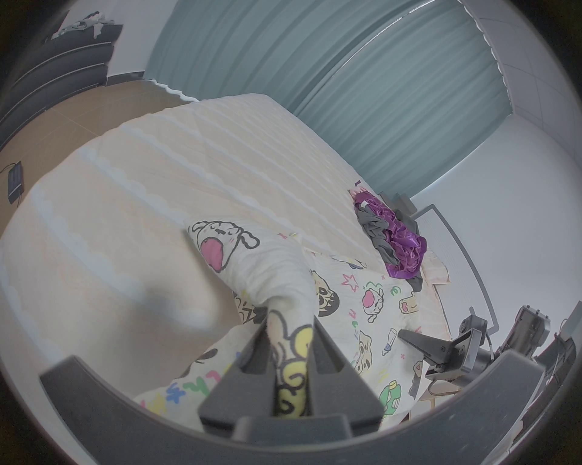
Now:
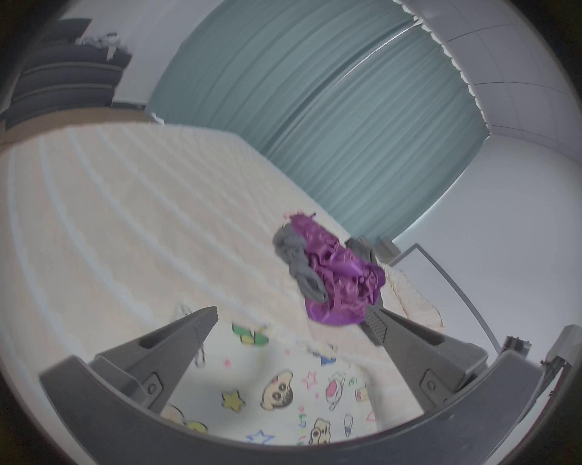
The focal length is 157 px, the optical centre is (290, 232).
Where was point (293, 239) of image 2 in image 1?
[380, 223]
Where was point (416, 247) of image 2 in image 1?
[431, 208]
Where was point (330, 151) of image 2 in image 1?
[358, 110]
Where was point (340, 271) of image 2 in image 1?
[404, 243]
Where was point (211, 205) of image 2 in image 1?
[323, 199]
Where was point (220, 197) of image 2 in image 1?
[321, 188]
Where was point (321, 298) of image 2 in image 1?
[395, 262]
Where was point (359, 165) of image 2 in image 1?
[386, 125]
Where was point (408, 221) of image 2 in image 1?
[426, 181]
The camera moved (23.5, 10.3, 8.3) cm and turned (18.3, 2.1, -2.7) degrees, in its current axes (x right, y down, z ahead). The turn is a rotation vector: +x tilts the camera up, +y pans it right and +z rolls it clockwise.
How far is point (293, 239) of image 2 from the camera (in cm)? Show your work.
Same point in image 1: (380, 223)
Lens distortion: too large to triangulate
Depth by eye: about 31.7 cm
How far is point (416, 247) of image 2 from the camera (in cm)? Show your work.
Same point in image 1: (431, 208)
Lens distortion: too large to triangulate
Depth by eye: about 141.0 cm
